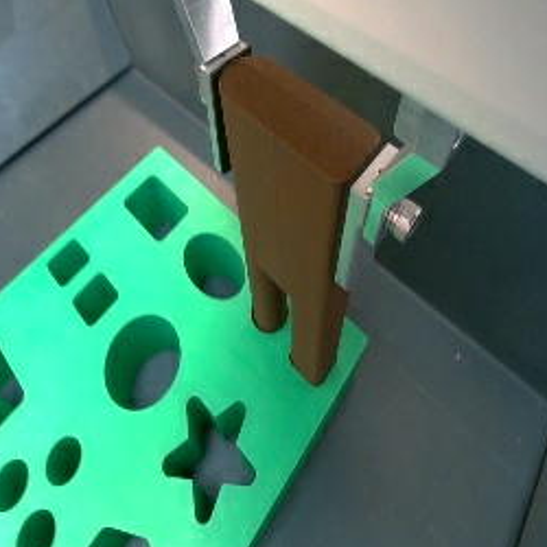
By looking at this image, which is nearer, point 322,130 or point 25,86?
point 322,130

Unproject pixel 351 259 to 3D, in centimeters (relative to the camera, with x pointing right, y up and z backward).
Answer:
(2.9, 0.4, -12.6)

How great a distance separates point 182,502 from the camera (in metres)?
0.195

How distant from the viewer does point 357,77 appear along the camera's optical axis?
0.248 m

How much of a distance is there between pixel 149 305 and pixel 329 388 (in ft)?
0.445

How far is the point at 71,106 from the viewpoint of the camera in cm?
41.7

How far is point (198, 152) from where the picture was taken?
385 millimetres

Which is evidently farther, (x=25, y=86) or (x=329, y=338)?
(x=25, y=86)

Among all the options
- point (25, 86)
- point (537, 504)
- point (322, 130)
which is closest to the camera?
point (322, 130)

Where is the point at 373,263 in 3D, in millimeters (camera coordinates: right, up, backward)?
(93, 7, -319)

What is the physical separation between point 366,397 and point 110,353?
193mm

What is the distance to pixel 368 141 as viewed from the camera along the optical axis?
0.113 m

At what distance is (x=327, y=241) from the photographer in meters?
0.128

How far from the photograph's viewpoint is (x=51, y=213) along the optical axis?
352 millimetres

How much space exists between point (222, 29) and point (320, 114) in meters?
0.049

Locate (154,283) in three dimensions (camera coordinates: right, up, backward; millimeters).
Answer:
(-90, -6, -257)

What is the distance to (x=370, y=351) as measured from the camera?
28.4 centimetres

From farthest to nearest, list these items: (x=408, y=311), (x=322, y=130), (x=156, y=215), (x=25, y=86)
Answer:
(x=25, y=86), (x=156, y=215), (x=408, y=311), (x=322, y=130)

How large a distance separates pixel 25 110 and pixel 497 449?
1.754 feet

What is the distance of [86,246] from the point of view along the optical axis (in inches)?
10.72

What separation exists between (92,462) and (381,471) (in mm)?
194

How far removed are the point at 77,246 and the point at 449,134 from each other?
0.924 feet

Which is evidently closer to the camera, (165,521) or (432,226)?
(165,521)
